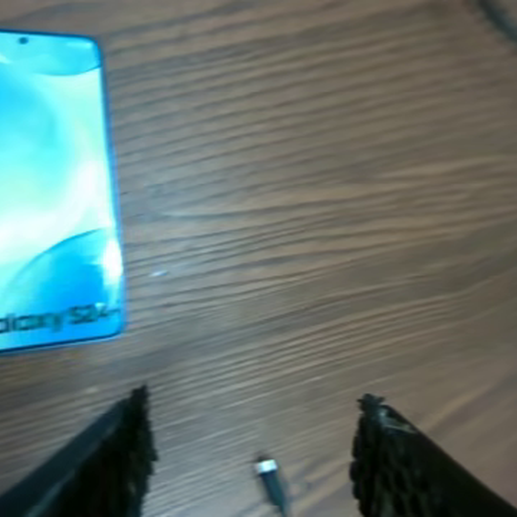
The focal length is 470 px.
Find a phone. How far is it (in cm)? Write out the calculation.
Pixel: (29, 187)
Opposite edges: (17, 31), (46, 345)
Size in pixels = sqrt((46 - 17)**2 + (345 - 31)**2) = 315 px
Real size ~ 15.4 cm
Depth = focal length * real size / size in pixels = 470 * 15.4 / 315 = 23.0 cm
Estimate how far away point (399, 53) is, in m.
0.32
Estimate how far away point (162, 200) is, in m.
0.26
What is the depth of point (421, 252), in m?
0.32
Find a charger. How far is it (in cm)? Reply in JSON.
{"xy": [269, 476], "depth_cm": 27.1}
